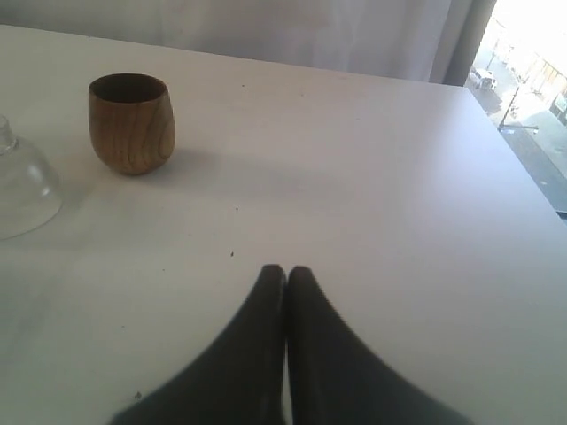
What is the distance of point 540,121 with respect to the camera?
1.996 m

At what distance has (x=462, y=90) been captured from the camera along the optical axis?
72.9 cm

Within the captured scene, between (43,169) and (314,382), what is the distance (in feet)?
1.202

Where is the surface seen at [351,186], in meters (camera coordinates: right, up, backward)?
(0.072, 0.008, -0.458)

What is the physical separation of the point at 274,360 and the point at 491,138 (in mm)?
601

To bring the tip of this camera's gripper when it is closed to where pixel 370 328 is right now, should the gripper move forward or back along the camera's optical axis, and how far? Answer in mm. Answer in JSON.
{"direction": "forward", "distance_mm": 194}

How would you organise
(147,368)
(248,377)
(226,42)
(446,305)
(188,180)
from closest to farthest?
(248,377), (147,368), (446,305), (188,180), (226,42)

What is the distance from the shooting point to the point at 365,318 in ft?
1.052

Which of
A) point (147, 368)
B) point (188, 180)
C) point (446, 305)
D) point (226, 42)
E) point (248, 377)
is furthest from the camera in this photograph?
point (226, 42)

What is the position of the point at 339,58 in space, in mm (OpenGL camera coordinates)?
(100, 235, -763)

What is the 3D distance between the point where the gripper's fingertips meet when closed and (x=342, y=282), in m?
0.234

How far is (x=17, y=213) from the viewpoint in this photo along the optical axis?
13.51 inches

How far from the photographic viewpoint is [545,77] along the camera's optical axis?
1883mm

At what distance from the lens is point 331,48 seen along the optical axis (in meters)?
0.752

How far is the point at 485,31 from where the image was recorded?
2.521ft

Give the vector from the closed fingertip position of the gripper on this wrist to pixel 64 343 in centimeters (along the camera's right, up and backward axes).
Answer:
(-13.8, -6.0, -15.6)

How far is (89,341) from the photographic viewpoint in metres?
0.280

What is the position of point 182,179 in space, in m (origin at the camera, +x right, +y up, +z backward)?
(-0.098, 0.014, -0.430)

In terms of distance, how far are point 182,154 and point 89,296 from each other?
0.198m

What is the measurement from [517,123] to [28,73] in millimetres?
2010

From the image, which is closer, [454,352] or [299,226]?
[454,352]

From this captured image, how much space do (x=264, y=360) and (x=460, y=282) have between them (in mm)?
329

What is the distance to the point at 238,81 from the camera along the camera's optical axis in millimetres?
647

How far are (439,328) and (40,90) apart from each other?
51.9cm

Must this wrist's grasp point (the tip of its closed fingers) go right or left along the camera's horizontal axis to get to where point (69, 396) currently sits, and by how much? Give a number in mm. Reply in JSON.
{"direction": "left", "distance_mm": 123}

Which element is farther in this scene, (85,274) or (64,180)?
(64,180)

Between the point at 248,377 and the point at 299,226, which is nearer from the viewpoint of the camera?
the point at 248,377
